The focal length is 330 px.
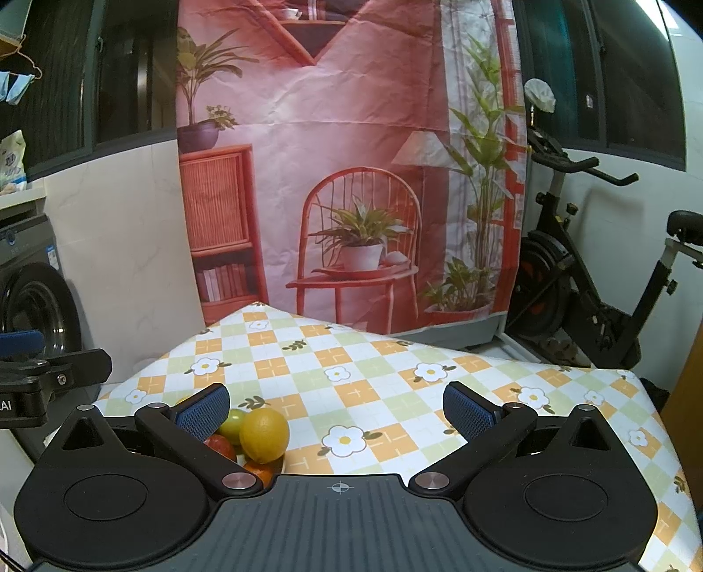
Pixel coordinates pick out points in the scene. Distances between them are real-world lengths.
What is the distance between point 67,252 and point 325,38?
1208 mm

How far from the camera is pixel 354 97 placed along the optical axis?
0.817 m

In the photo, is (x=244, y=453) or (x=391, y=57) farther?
(x=391, y=57)

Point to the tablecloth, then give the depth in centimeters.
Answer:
(395, 387), 48.6 centimeters

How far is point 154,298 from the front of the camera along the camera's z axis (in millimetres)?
1165

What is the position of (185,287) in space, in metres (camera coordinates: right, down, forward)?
(-0.589, -0.080, 1.183)

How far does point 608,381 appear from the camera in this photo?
42.9 cm

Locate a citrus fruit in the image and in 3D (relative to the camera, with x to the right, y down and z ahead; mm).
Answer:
[264,434], at (-73, 127, 310)

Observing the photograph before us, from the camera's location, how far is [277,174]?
2.807 feet

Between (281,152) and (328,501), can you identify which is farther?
(281,152)

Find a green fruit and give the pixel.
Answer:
(232, 426)

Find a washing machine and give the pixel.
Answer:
[31, 290]

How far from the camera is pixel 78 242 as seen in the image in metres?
0.974

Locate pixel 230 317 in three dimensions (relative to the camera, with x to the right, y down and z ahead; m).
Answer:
(-0.242, 0.021, 0.725)

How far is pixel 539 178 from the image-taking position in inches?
44.39

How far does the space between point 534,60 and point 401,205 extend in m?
1.504

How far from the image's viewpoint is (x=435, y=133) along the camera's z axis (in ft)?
3.042

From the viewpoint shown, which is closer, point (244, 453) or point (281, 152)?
point (244, 453)

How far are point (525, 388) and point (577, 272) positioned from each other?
896 millimetres

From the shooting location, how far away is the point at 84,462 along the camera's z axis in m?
0.049

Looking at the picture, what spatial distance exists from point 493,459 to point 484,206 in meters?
1.219
